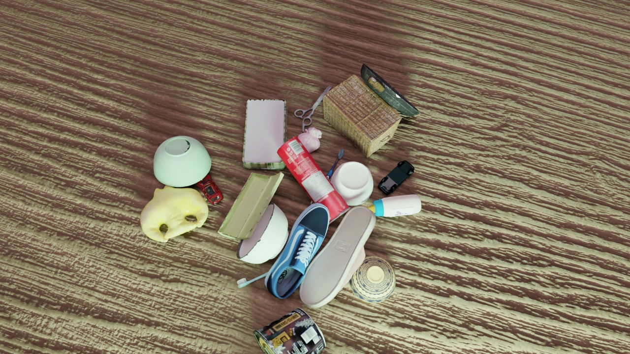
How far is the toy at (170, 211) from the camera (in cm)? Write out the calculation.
Opposite edges: (140, 214), (208, 214)
True span parallel to the image plane ≈ 16.9 cm
Apparent span = 208 - 140 = 68 px
Focal length ≈ 450 px
Distance = focal length × true span / apparent span = 450 × 16.9 / 68 = 111.8 cm
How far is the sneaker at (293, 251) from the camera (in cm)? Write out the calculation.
Opposite edges: (324, 205), (275, 297)
True span parallel to the image plane ≈ 24.1 cm
Apparent span = √((324 - 275)² + (297 - 205)²) = 104 px
Distance = focal length × true span / apparent span = 450 × 24.1 / 104 = 104.3 cm
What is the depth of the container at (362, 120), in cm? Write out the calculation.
Opposite edges: (331, 88), (388, 141)
True span parallel to the image plane ≈ 21.0 cm
Apparent span = √((388 - 331)² + (141 - 88)²) = 78 px
Distance = focal length × true span / apparent span = 450 × 21.0 / 78 = 121.2 cm
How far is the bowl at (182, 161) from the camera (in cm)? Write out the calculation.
Opposite edges: (153, 161), (211, 161)
True span parallel to the image plane ≈ 15.0 cm
Apparent span = 211 - 153 = 58 px
Distance = focal length × true span / apparent span = 450 × 15.0 / 58 = 116.4 cm
